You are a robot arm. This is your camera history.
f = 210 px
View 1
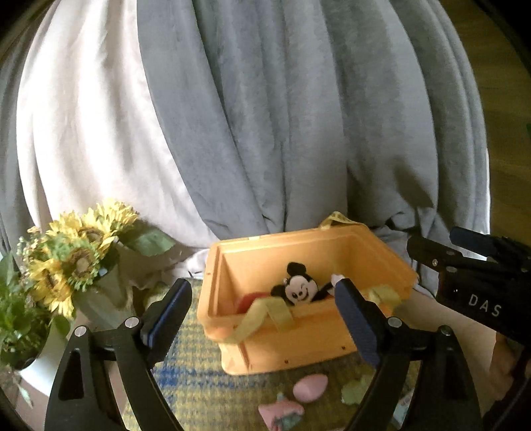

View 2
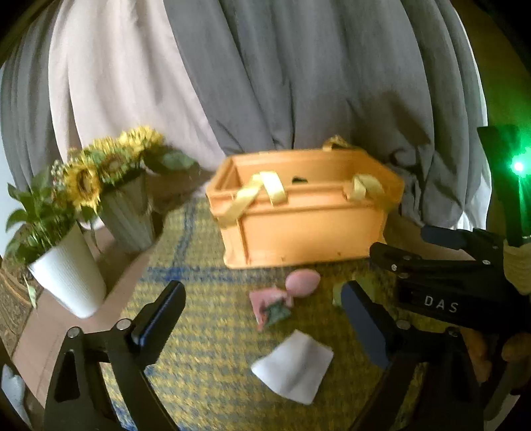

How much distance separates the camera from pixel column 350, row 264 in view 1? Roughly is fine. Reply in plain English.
Pixel column 350, row 264 in view 1 has a depth from the camera of 15 inches.
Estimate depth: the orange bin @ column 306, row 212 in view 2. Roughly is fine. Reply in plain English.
The camera is separated from the orange bin @ column 306, row 212 in view 2 by 11 inches.
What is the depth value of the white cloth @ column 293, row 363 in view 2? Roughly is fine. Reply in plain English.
Looking through the camera, the white cloth @ column 293, row 363 in view 2 is about 7 inches away.
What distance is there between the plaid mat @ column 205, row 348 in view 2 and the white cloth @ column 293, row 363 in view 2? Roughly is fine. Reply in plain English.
Taking depth into account, the plaid mat @ column 205, row 348 in view 2 and the white cloth @ column 293, row 363 in view 2 are 4 inches apart.
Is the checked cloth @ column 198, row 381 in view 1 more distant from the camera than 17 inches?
no
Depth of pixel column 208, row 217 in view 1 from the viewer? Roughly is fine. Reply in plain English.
The camera is separated from pixel column 208, row 217 in view 1 by 17 inches.
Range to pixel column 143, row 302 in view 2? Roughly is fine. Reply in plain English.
From the lens, pixel column 143, row 302 in view 2 is about 11 inches away.
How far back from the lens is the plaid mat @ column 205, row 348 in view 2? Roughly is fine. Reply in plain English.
Relative to the camera, the plaid mat @ column 205, row 348 in view 2 sits at a depth of 8 inches.
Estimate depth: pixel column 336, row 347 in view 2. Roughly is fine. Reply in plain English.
The camera is separated from pixel column 336, row 347 in view 2 by 8 inches.
